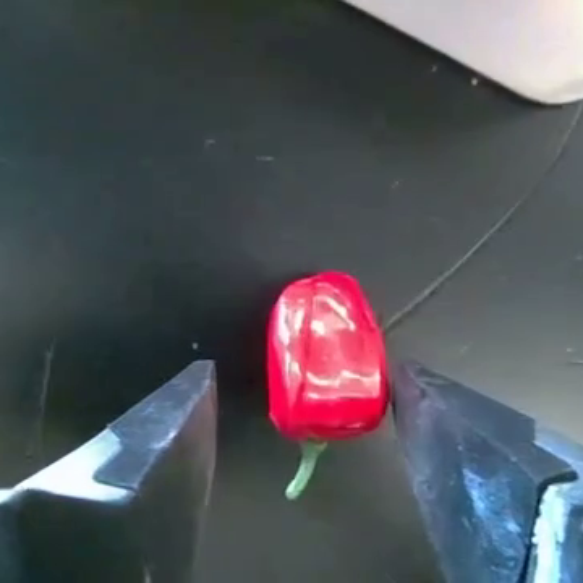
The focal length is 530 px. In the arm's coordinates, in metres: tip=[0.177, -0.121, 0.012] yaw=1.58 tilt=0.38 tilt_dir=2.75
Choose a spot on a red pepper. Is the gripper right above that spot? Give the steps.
Red pepper: pixel (327, 378)
Spot straight below the gripper: (314, 382)
Gap right in the picture ≈ 0.003 m
Gap up in the picture ≈ 0.001 m
Picture right, in the arm's axes = (cos(yaw), sin(yaw)) = (cos(1.58), sin(1.58)) = (-0.009, 1.000)
Picture up, in the arm's axes = (-sin(yaw), cos(yaw)) = (-1.000, -0.009)
Move = gap right × picture right + gap up × picture up = 0.003 × (-0.009, 1.000) + 0.001 × (-1.000, -0.009) = (-0.001, 0.003) m
Goal = tip + move = (0.177, -0.121) + (-0.001, 0.003) = (0.176, -0.118) m
Distance to move = √((-0.001)² + 0.003²) = 0.003 m
Lined up (within 0.02 m)? 0.003 < 0.02, so yes
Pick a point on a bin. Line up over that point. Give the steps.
Bin: pixel (546, 41)
Spot straight below the gripper: (314, 382)
Gap right in the picture ≈ 0.050 m
Gap up in the picture ≈ 0.072 m
Picture right, in the arm's axes = (cos(yaw), sin(yaw)) = (cos(1.58), sin(1.58)) = (-0.009, 1.000)
Picture up, in the arm's axes = (-sin(yaw), cos(yaw)) = (-1.000, -0.009)
Move = gap right × picture right + gap up × picture up = 0.050 × (-0.009, 1.000) + 0.072 × (-1.000, -0.009) = (-0.072, 0.049) m
Goal = tip + move = (0.177, -0.121) + (-0.072, 0.049) = (0.105, -0.072) m
Distance to move = √((-0.072)² + 0.049²) = 0.087 m
Lined up before the move (within 0.02 m)? 0.087 ≥ 0.02, so no
